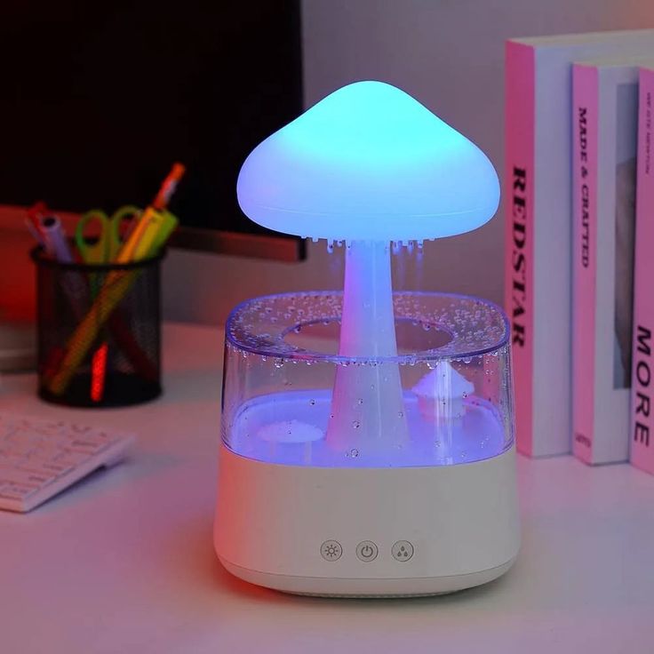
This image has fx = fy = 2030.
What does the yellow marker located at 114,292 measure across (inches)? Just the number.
0.5

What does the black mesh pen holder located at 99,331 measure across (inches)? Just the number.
3.3

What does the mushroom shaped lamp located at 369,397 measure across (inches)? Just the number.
5.2

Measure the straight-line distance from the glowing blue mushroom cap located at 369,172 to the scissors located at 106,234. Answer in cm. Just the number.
34.8

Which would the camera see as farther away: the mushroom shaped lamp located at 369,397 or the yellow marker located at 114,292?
yellow marker

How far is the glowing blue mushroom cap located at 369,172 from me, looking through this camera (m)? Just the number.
0.924

